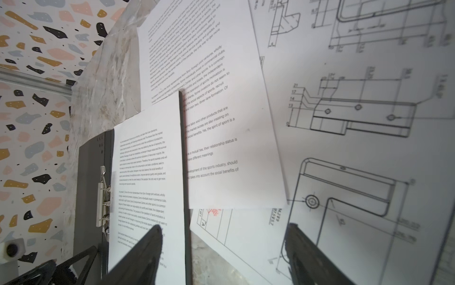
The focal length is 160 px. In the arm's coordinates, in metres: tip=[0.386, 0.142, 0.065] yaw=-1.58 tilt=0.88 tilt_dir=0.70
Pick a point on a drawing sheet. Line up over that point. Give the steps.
Drawing sheet: pixel (357, 60)
Where the gripper would land: (257, 214)
Error right in the image ≈ 0.073 m
Error up in the image ≈ 0.097 m
Image right, in the arm's axes = (cos(yaw), sin(yaw)) = (cos(-1.58), sin(-1.58)) = (-0.009, -1.000)
Image up, in the arm's axes = (-sin(yaw), cos(yaw)) = (1.000, -0.009)
Move = error right · image right + error up · image up = 0.073 · (-0.009, -1.000) + 0.097 · (1.000, -0.009) = (0.096, -0.074) m
Goal = tip + move = (0.386, 0.142) + (0.096, -0.074) = (0.482, 0.068) m
Length of the move = √(0.096² + (-0.074)²) = 0.121 m
Lined up before the move (within 0.02 m)? 0.121 ≥ 0.02, so no
